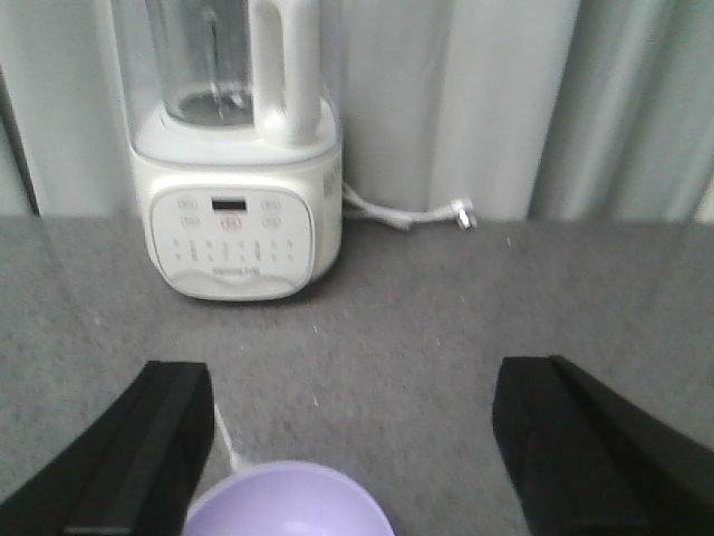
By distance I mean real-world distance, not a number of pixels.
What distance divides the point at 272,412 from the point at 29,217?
0.45 meters

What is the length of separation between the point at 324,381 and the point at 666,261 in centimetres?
46.3

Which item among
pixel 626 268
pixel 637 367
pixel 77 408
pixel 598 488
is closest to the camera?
pixel 598 488

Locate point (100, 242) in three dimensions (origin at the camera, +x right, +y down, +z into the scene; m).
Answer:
(-0.316, -0.009, 0.688)

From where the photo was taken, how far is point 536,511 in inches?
3.39

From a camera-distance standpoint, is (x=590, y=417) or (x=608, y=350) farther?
(x=608, y=350)

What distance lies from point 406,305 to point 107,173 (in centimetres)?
39.9

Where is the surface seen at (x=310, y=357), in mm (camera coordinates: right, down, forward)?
(-44, 104, 532)

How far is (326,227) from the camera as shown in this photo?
0.53 meters

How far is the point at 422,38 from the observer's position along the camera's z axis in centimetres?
60.7

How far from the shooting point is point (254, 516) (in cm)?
35.3

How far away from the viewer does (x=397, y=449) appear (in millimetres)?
451

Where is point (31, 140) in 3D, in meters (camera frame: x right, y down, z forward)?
(-0.374, -0.127, 0.643)

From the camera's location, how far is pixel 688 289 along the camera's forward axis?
64.2 cm

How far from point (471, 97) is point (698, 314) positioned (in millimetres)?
346

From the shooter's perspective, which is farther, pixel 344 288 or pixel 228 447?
pixel 344 288

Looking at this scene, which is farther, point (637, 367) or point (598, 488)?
point (637, 367)

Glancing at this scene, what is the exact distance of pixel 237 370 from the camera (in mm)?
517

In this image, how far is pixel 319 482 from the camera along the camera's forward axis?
0.37 meters

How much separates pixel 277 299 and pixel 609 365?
1.121 ft

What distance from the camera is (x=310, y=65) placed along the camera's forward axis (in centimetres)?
45.5

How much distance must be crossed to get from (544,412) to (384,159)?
0.60 meters

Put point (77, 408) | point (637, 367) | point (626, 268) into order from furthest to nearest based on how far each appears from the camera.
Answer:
1. point (626, 268)
2. point (637, 367)
3. point (77, 408)
